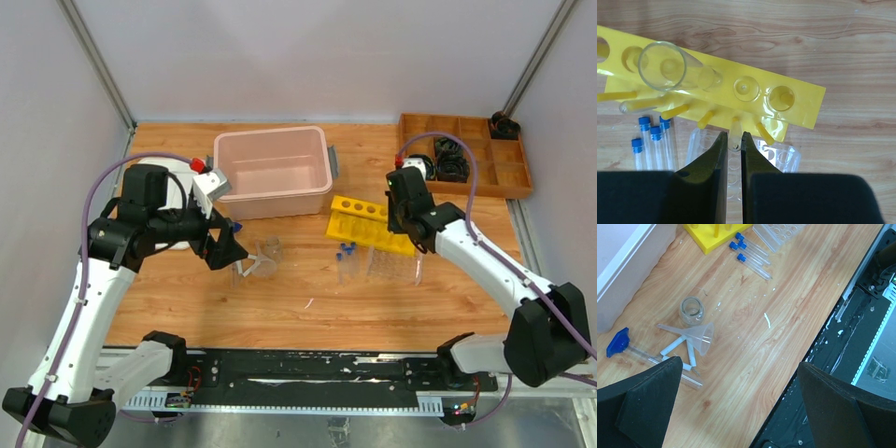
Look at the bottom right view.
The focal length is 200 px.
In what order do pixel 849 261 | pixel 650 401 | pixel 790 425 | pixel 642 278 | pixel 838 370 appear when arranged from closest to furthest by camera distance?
1. pixel 650 401
2. pixel 642 278
3. pixel 790 425
4. pixel 838 370
5. pixel 849 261

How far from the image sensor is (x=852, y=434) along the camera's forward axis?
76 millimetres

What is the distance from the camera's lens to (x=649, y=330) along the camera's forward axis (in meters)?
0.373

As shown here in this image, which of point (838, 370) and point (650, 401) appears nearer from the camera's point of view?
point (650, 401)

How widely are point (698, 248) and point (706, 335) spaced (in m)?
0.187

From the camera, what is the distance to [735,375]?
398 millimetres

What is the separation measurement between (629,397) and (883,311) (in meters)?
0.576

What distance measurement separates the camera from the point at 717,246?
0.428 metres

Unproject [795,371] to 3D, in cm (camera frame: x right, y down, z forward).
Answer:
(10.5, 7.5, 43.3)

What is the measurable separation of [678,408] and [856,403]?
352mm

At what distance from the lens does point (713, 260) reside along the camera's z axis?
1.384 feet

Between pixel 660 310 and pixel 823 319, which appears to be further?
pixel 823 319

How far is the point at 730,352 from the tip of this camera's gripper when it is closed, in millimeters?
255

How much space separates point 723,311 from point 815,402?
1.058 ft

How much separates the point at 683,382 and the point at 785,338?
0.226 meters

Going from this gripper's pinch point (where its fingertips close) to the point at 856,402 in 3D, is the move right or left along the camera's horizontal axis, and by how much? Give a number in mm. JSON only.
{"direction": "right", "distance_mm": 46}

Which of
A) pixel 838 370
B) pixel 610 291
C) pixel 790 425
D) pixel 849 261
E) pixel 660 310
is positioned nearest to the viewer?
pixel 610 291

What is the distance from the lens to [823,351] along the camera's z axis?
0.450 m

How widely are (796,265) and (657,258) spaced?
0.978 ft

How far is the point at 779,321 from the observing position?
436 millimetres

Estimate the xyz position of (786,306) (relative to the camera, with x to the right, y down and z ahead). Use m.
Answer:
(0.087, -0.065, 0.445)

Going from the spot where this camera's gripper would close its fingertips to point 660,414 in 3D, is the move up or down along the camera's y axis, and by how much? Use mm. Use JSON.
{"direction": "down", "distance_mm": 24}

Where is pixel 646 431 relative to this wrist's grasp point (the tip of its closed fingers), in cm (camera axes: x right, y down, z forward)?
(-4.2, 2.6, -5.5)

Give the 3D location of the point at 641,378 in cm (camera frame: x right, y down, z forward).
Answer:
(-5.2, 2.1, 9.7)

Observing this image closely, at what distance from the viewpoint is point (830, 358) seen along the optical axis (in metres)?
0.450

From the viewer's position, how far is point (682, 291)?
1.303ft

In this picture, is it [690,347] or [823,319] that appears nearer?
[690,347]
